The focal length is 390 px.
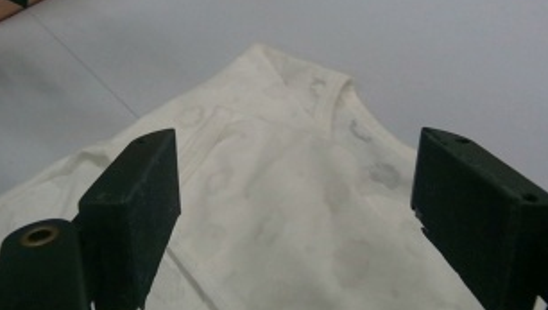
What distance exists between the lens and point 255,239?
0.19m

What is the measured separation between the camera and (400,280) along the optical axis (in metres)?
0.17

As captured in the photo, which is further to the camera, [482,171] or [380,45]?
[380,45]

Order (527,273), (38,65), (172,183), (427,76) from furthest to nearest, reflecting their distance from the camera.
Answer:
(38,65) > (427,76) > (172,183) > (527,273)

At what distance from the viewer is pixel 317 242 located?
184 mm

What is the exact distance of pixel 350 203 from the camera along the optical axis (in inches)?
7.73

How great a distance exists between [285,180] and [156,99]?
0.11m

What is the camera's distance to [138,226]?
74mm

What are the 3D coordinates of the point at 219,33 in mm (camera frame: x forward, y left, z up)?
(293, 42, 94)

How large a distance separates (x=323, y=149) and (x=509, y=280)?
146 millimetres

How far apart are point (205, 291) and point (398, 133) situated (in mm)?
134

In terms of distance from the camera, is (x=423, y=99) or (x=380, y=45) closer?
(x=423, y=99)

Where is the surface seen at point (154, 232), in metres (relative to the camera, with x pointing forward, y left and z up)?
(0.084, 0.026, -0.017)

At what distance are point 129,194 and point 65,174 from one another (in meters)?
0.17

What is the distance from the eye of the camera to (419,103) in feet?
0.78

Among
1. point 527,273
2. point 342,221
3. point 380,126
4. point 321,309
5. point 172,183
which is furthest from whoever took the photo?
point 380,126

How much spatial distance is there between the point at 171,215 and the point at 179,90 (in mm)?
177

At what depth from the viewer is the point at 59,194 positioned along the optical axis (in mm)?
210

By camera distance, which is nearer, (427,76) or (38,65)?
(427,76)

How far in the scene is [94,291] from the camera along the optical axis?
0.07 metres

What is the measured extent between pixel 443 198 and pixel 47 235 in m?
0.08

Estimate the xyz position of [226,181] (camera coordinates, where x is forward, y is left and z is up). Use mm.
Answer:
(208, 26, -14)

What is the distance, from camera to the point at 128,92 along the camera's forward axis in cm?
26.2
